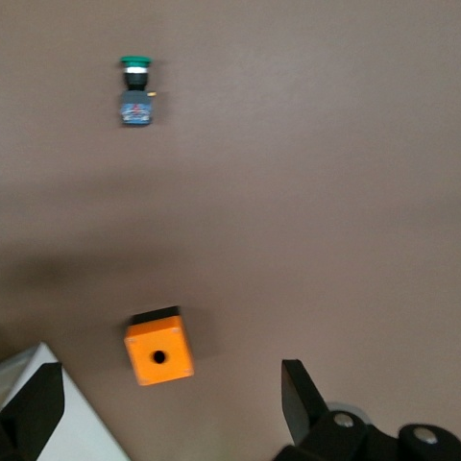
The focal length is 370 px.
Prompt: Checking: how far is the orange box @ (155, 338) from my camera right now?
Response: 497 millimetres.

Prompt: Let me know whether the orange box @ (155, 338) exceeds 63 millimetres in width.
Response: Yes.

